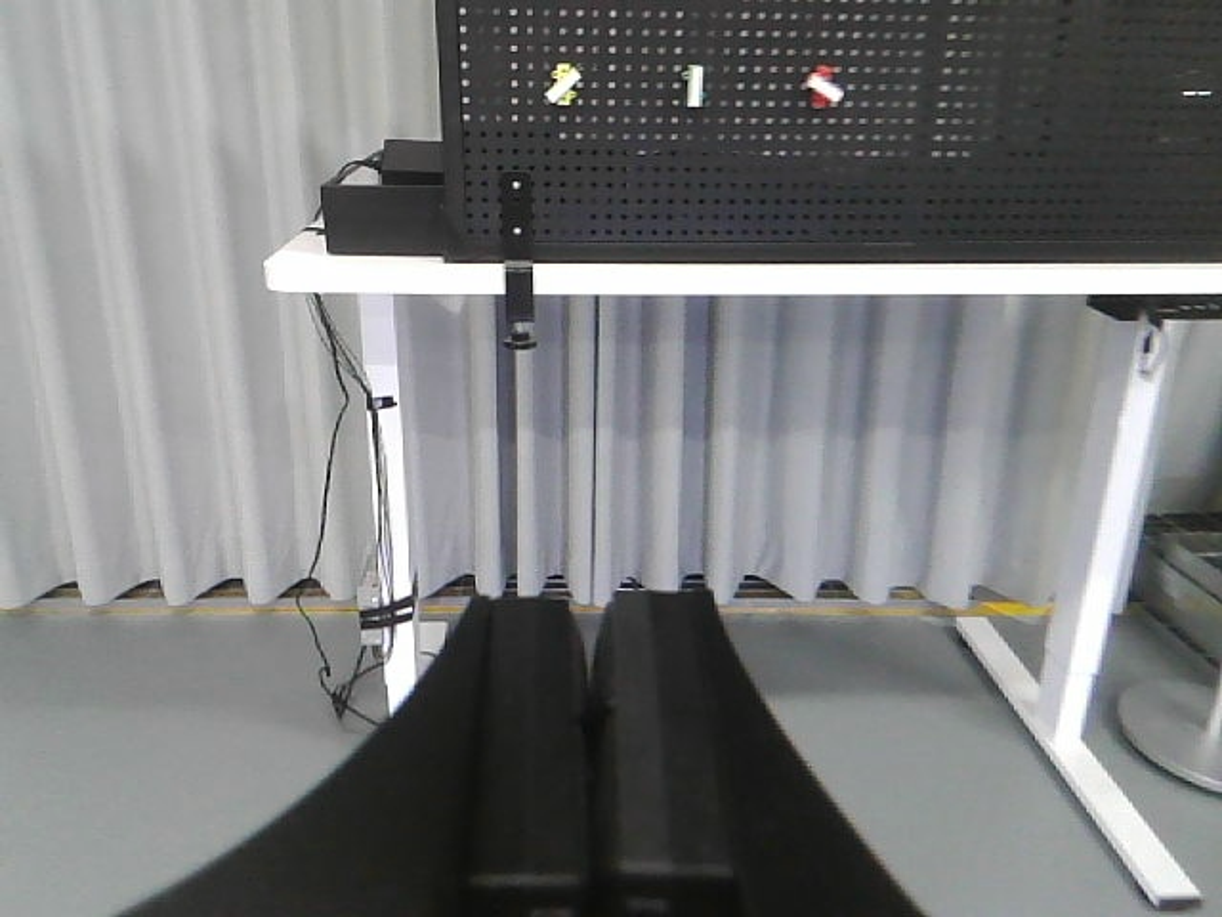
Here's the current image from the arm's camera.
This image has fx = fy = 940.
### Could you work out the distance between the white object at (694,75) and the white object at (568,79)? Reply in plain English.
~12.3 centimetres

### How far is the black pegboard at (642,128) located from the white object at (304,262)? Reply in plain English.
I get 37.3 centimetres.

